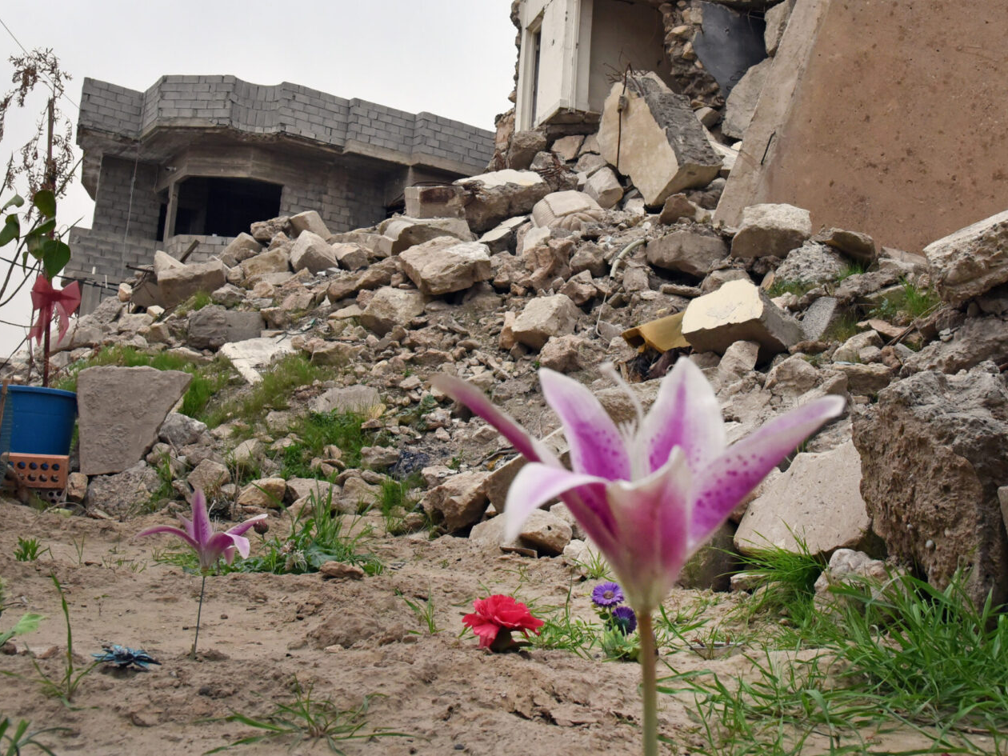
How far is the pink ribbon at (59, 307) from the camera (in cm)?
480.9
